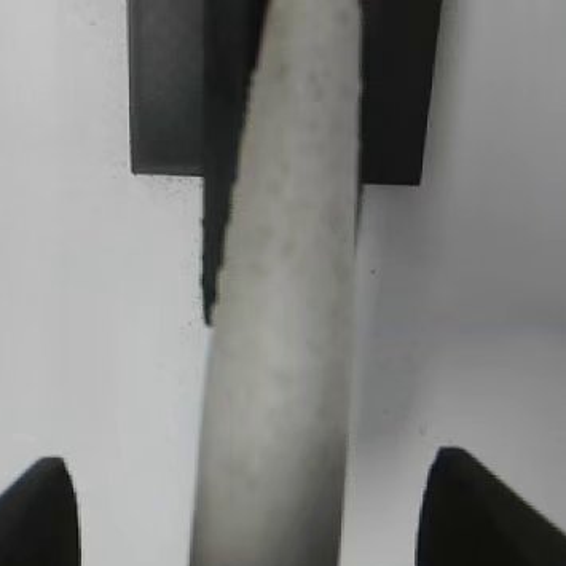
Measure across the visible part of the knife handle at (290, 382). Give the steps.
True span ≈ 1.6 cm
Endpoints: (206, 381), (349, 384)
Span in pixels = √((349 − 206)² + (384 − 381)²) = 143 px
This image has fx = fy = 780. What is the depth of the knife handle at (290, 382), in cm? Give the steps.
Depth = focal length × true span / span in pixels = 780 × 1.6 / 143 = 8.7 cm
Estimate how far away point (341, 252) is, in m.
0.081
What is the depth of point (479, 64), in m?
0.202
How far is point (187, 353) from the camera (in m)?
0.237
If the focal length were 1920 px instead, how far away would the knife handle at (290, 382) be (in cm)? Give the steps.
Depth = focal length × true span / span in pixels = 1920 × 1.6 / 143 = 21.5 cm
